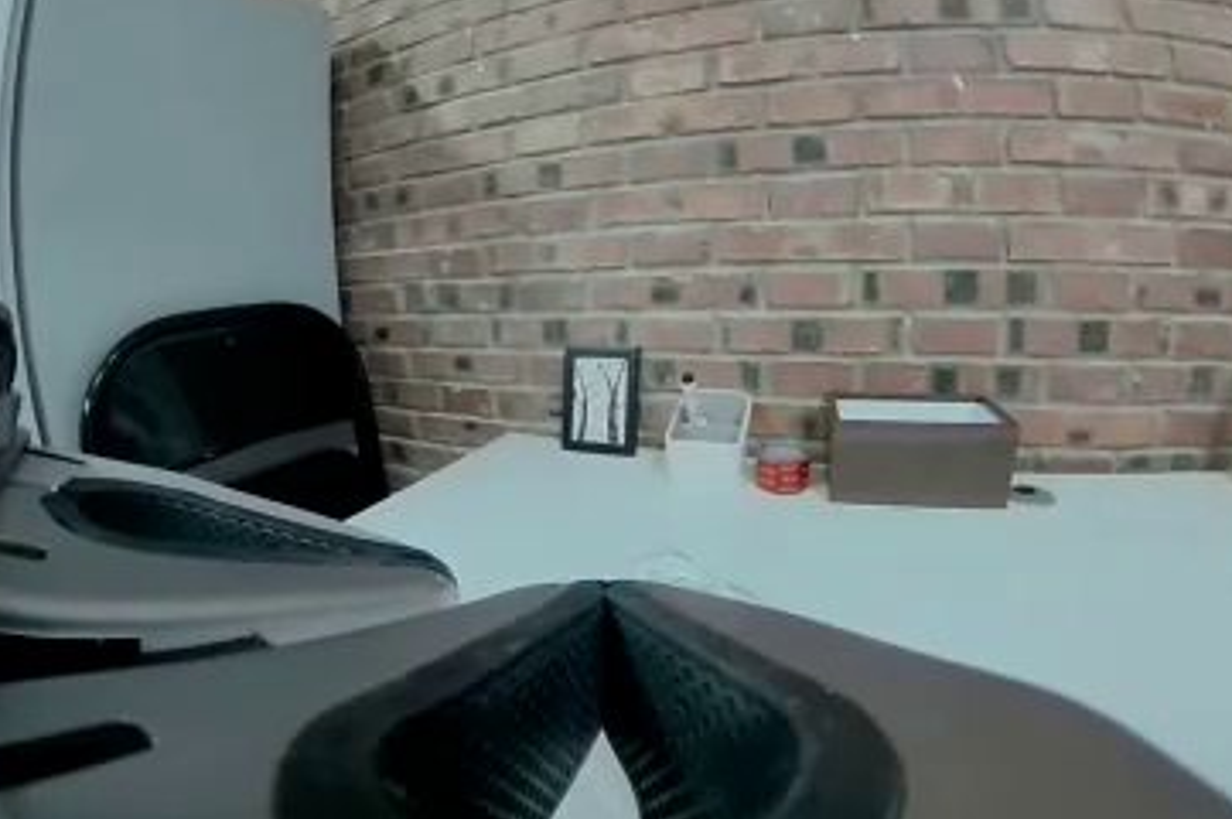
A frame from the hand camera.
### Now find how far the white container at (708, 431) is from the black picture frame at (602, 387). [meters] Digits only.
0.168

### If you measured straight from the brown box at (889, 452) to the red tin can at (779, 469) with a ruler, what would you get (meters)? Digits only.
0.120

